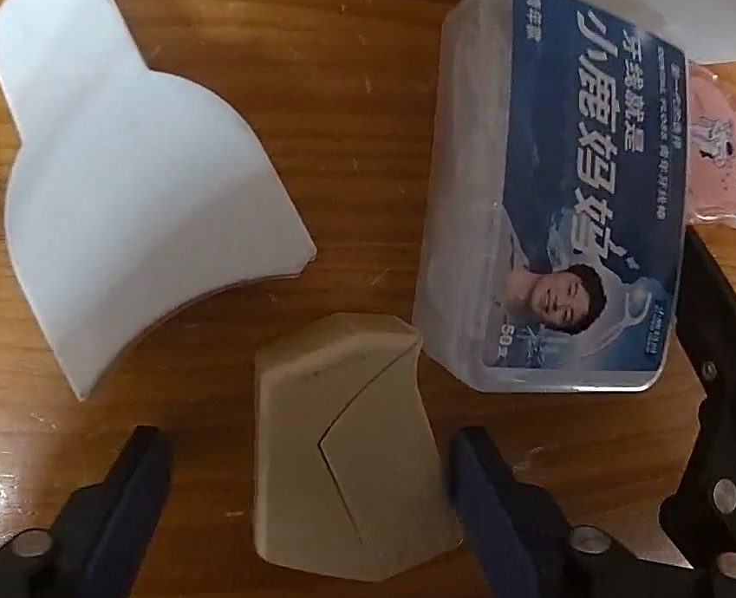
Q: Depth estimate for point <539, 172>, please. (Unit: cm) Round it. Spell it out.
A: Ten centimetres
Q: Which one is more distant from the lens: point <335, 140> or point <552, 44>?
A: Point <335, 140>
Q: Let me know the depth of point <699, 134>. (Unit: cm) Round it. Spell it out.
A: Thirteen centimetres
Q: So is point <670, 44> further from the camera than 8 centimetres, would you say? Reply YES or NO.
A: YES
